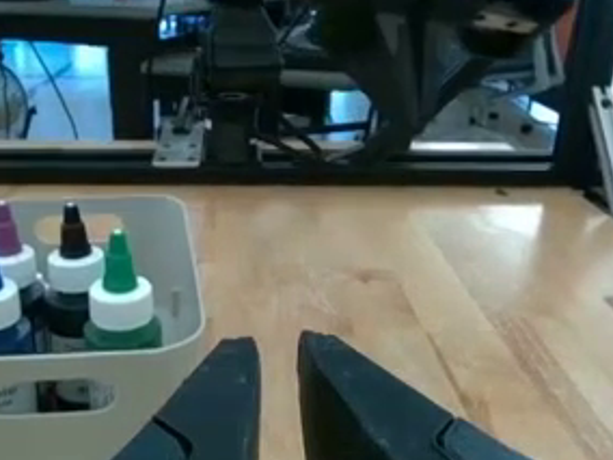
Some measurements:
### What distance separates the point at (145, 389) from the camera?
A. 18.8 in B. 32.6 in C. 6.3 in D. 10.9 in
D. 10.9 in

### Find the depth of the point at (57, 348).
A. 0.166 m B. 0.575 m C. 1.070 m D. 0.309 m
D. 0.309 m

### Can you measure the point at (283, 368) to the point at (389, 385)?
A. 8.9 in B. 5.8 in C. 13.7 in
C. 13.7 in

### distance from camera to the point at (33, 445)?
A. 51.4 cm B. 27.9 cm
B. 27.9 cm

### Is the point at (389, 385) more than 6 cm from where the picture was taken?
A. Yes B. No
A. Yes

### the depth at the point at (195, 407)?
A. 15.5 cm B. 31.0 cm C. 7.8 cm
C. 7.8 cm

